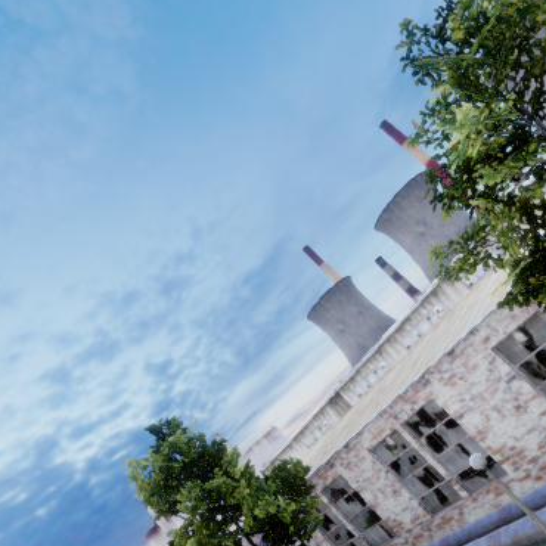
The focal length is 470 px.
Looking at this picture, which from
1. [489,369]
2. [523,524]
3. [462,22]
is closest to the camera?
[462,22]

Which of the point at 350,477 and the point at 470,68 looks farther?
the point at 350,477

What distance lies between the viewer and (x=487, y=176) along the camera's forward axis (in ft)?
21.2

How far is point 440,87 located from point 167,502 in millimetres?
14266

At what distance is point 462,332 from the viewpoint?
13.2 meters

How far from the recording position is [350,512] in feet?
72.5

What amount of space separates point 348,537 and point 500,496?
16.4m

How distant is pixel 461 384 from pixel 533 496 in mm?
3588

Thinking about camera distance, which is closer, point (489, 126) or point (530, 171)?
point (489, 126)

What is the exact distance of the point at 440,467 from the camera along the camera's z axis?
1452 centimetres

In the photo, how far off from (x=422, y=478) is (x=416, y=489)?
106cm

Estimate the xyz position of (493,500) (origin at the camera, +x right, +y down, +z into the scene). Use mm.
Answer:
(6902, 7158, 13617)

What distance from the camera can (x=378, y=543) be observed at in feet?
59.4

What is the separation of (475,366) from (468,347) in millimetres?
606

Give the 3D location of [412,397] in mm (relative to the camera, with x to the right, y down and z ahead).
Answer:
(4501, 4068, 14514)

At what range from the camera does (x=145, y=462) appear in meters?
14.7

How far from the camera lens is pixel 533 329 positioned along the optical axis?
107 ft

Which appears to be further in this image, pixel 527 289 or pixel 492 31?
pixel 527 289

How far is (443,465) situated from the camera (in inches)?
574

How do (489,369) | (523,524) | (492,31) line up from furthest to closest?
(489,369), (523,524), (492,31)

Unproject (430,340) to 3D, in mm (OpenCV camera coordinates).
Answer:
(6182, 2721, 17893)

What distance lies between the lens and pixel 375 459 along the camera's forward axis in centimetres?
1618

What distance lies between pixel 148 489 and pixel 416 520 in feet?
30.9
